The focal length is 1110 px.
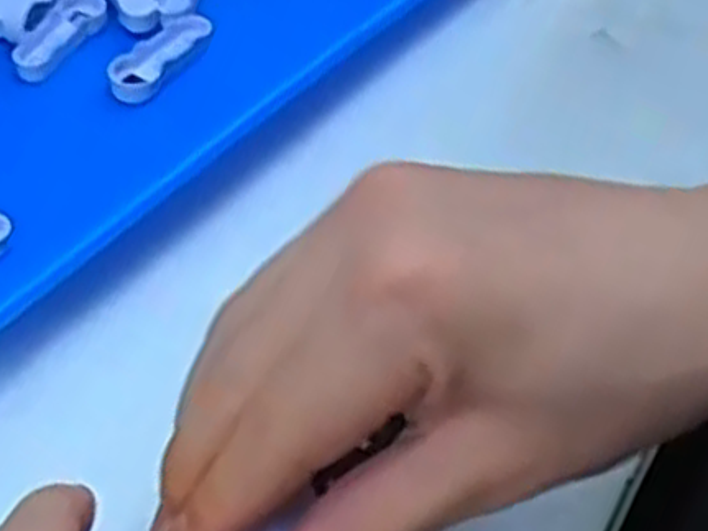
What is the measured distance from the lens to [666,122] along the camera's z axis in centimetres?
45.3

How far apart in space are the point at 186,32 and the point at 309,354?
0.258 meters

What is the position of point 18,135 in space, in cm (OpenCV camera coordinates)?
(-12.6, -4.9, 41.4)

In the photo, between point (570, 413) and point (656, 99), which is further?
point (656, 99)

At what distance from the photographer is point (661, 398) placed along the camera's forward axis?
0.786 feet

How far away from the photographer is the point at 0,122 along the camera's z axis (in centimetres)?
42.0

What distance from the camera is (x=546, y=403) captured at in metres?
0.229

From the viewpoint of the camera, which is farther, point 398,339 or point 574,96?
point 574,96

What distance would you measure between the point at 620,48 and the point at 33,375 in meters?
0.274

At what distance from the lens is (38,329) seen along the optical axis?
36.0 centimetres

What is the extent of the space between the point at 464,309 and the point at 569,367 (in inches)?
1.02

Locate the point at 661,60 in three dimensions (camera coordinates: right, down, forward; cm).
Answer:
(12.7, -8.5, 46.8)

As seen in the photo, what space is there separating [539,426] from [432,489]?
29 millimetres

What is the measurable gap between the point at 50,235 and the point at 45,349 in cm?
4.3

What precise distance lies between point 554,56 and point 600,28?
23 millimetres

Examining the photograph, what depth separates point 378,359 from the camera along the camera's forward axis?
22.1 centimetres

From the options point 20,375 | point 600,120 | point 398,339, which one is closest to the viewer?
point 398,339

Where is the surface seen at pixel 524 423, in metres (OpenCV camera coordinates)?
(0.035, 0.033, 0.231)

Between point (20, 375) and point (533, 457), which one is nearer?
point (533, 457)

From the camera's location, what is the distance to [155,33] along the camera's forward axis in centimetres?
45.3

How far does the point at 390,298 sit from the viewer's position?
21.8 cm

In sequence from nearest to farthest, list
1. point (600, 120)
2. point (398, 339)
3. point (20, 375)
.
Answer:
point (398, 339)
point (20, 375)
point (600, 120)

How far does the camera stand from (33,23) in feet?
1.467
